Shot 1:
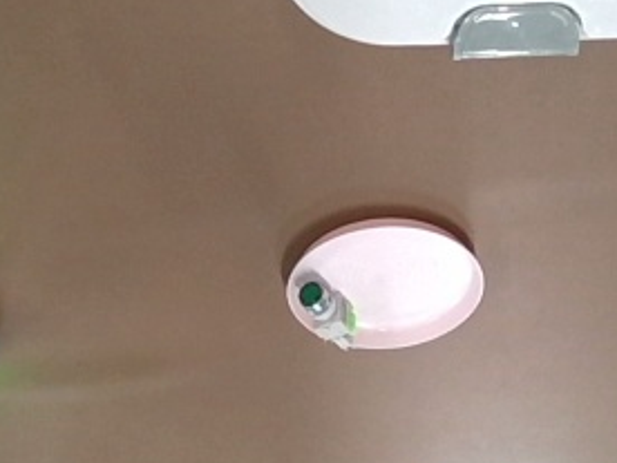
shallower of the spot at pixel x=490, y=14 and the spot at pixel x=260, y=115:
the spot at pixel x=490, y=14
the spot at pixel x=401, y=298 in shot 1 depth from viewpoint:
83.5 cm
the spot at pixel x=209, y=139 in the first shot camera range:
69.0 cm
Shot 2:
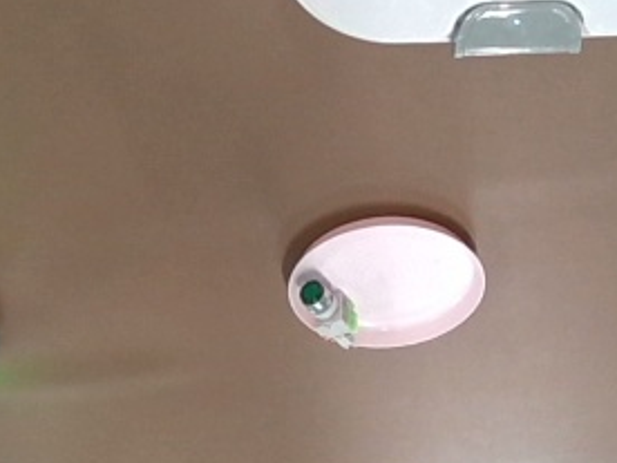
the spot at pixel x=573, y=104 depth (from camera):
65.9 cm
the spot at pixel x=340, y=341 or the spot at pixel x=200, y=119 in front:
the spot at pixel x=200, y=119
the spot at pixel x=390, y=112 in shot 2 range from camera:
66.6 cm
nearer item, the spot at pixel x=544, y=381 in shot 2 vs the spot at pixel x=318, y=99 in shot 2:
the spot at pixel x=318, y=99 in shot 2
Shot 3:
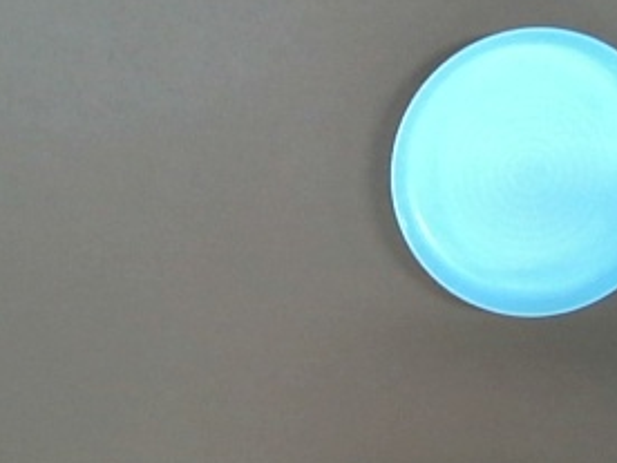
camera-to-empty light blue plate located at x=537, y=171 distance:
55.9 cm
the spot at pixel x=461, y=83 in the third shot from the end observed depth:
64.5 cm
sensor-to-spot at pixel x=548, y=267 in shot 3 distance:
56.7 cm
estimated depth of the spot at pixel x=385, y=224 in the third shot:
57.8 cm
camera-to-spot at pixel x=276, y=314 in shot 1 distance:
86.2 cm
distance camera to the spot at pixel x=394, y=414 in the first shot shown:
100.8 cm
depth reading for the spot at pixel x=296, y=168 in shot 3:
57.7 cm
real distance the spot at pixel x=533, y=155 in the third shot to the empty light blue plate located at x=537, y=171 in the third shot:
1.1 cm
